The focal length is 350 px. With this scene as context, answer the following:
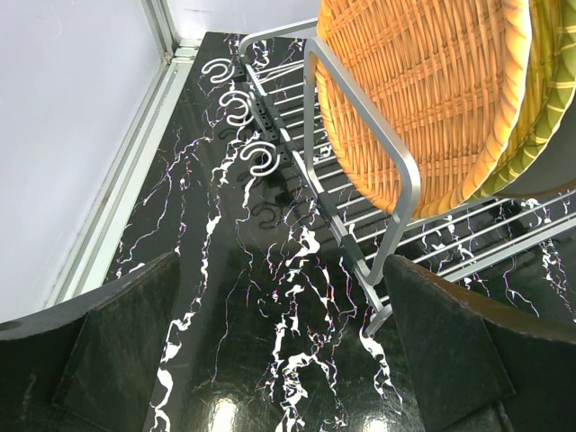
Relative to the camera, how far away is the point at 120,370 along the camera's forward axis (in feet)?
0.309

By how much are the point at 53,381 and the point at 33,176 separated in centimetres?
43.1

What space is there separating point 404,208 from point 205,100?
1.470ft

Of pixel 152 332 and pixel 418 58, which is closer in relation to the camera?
pixel 152 332

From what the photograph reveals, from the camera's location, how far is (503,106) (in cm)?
14.6

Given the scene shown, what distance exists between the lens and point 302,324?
390mm

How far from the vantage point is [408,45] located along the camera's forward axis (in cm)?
19.7

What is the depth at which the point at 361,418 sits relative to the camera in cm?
34.5

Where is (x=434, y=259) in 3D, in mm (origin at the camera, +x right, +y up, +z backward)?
(176, -49, -425)

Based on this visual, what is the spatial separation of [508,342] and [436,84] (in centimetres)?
15.4

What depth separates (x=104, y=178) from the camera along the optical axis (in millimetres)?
534

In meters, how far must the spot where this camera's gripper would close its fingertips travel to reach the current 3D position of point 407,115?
0.128

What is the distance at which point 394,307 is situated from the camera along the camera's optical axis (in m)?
0.137

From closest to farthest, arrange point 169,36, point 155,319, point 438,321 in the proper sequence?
point 438,321 < point 155,319 < point 169,36

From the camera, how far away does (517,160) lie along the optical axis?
6.81 inches

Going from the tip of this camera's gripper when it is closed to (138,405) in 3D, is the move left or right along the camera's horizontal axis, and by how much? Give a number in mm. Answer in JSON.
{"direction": "left", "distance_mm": 44}

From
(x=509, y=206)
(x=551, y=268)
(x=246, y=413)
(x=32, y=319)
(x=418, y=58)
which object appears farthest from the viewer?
(x=509, y=206)

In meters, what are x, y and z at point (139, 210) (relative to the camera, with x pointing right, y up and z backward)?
(-0.198, 0.012, -0.463)

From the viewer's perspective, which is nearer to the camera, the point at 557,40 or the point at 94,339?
the point at 94,339

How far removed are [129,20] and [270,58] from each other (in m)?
0.232

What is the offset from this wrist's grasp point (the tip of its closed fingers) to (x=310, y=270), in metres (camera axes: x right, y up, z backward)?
(0.027, -0.042, -0.271)

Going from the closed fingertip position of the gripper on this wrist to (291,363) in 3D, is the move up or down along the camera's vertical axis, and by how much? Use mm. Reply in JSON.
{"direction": "down", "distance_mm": 133}

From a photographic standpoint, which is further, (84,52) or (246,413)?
(84,52)

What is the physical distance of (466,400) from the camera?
0.084 m

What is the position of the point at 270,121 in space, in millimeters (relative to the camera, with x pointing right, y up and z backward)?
(-25, 130, -463)

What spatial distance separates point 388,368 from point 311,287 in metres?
0.118

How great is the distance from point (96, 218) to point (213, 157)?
185 mm
